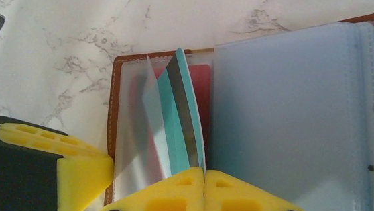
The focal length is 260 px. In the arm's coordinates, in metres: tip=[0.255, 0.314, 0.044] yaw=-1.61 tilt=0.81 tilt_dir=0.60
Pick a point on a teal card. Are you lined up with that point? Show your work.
Teal card: pixel (183, 113)
Where the gripper would land if lowered vertically: (232, 175)
Error right in the picture ~ -0.011 m
Error up in the picture ~ 0.025 m
Picture right, in the arm's axes = (cos(yaw), sin(yaw)) = (cos(-1.61), sin(-1.61)) = (-0.039, -0.999)
Picture up, in the arm's axes = (-sin(yaw), cos(yaw)) = (0.999, -0.039)
Move = error right * picture right + error up * picture up = -0.011 * (-0.039, -0.999) + 0.025 * (0.999, -0.039) = (0.025, 0.010) m
Target = tip + move = (0.255, 0.314) + (0.025, 0.010) = (0.280, 0.324) m
Distance to move = sqrt(0.025**2 + 0.010**2) = 0.027 m
Lined up (within 0.02 m)? 0.027 >= 0.02, so no
